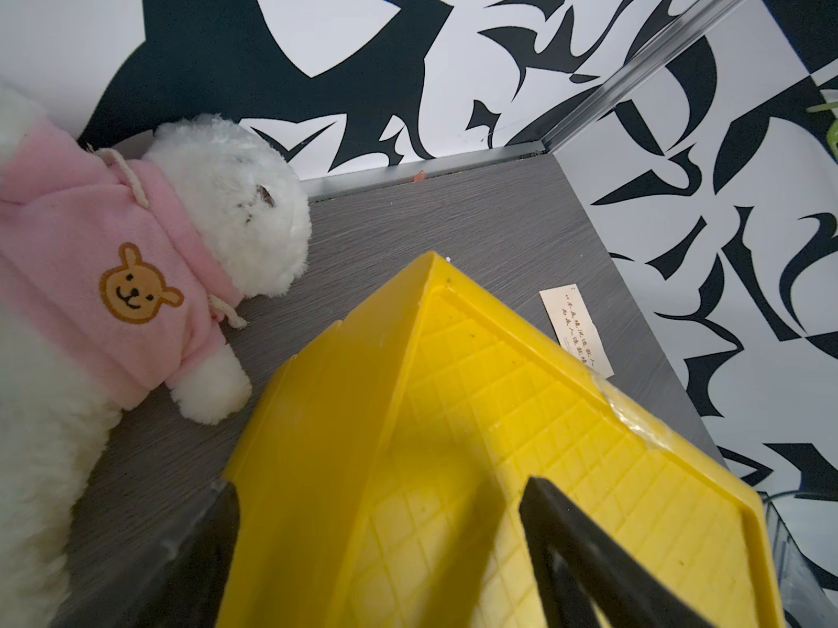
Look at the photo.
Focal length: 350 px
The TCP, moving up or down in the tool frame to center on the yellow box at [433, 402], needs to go 2 cm up.
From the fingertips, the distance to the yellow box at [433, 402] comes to 3 cm.
